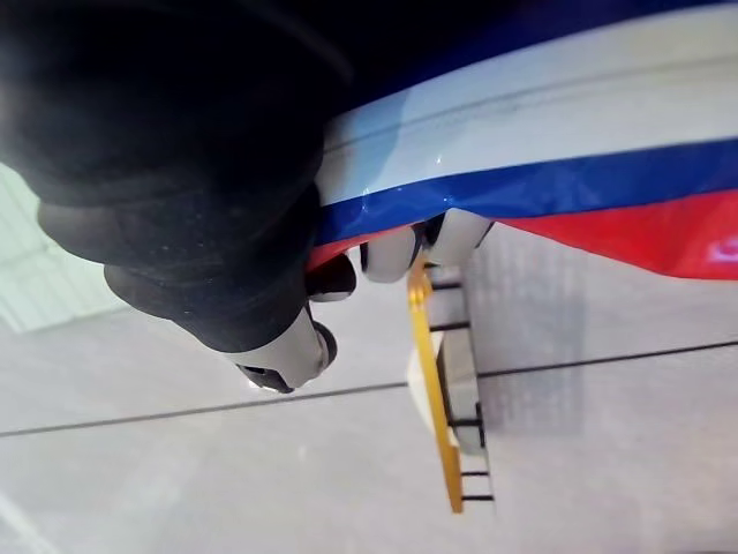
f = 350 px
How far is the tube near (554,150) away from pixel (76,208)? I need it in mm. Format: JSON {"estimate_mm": 72}
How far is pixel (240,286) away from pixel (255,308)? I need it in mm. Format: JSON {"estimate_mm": 9}
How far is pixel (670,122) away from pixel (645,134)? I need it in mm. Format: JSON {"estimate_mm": 3}
